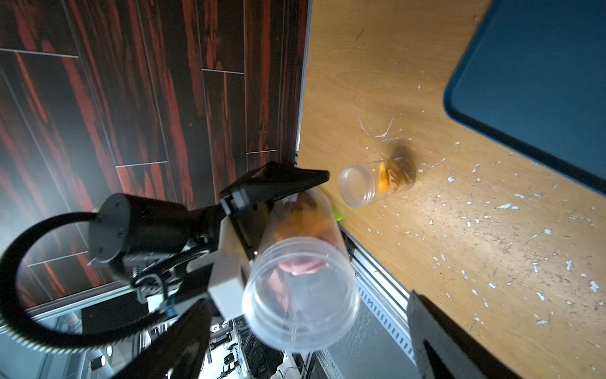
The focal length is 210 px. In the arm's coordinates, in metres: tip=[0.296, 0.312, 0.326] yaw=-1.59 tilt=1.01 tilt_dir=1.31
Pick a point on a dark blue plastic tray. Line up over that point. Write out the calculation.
Dark blue plastic tray: at (525, 91)
Spot straight below the gripper: (351, 285)
Offset right in the picture ≈ -0.020 m (as if seen from straight overhead; perspective puts the point's pixel right of the landing spot)
Offset up in the picture ≈ 0.114 m
Picture right, in the arm's axes = (cos(yaw), sin(yaw)) = (cos(-1.59), sin(-1.59)) = (-0.019, -1.000)
Picture up, in the arm's axes = (-sin(yaw), cos(yaw)) = (1.000, -0.019)
Move = offset right * picture right + offset up * picture up = -0.020 * (-0.019, -1.000) + 0.114 * (1.000, -0.019) = (0.114, 0.018) m
Goal = tip + move = (0.296, 0.312) + (0.114, 0.018) = (0.410, 0.330) m
Length of the move = sqrt(0.114^2 + 0.018^2) = 0.115 m
Lined up already (within 0.02 m)? 0.115 >= 0.02, so no
